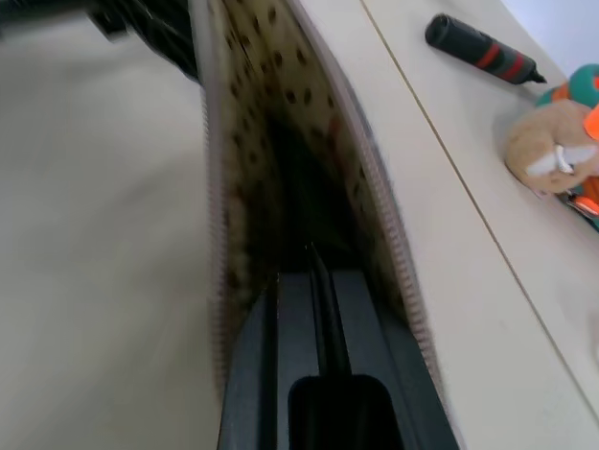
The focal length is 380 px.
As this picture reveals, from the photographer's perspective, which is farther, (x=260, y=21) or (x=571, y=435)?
(x=571, y=435)

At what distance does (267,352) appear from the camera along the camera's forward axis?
6.4cm

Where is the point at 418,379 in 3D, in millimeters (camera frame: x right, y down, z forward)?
(19, 25, 61)

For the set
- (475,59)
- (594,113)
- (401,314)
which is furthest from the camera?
(475,59)

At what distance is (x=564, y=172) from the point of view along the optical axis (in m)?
0.333

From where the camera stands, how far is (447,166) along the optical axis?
12.63 inches

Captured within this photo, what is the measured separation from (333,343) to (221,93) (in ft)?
0.197

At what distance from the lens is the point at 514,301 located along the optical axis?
0.830 ft

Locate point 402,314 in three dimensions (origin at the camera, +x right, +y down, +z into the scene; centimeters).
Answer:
(2.0, 1.7, 7.3)

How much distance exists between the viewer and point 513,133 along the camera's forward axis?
14.14 inches

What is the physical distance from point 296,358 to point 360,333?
0.012m

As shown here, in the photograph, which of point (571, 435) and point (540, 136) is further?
point (540, 136)

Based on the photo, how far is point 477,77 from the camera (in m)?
0.446

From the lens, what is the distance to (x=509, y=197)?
329mm

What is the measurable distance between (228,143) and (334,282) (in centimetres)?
4.1

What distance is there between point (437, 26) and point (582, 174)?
220mm

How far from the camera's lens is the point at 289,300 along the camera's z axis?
7.1 centimetres
